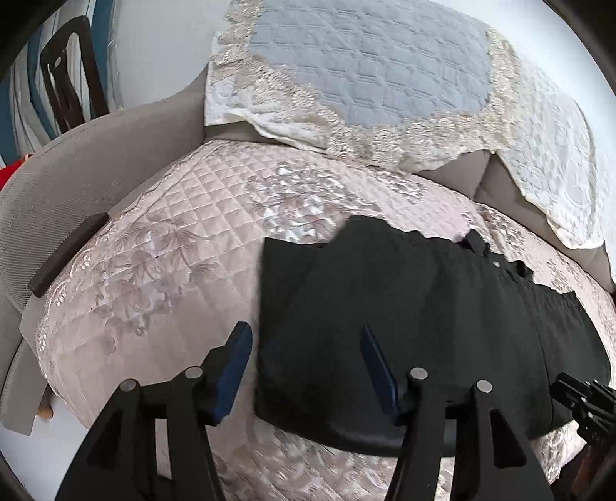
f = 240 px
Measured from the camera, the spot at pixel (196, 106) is 0.42m away.
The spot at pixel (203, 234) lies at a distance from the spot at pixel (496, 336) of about 0.33m.
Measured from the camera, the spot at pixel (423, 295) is 0.19m away.
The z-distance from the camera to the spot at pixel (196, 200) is 0.28m.
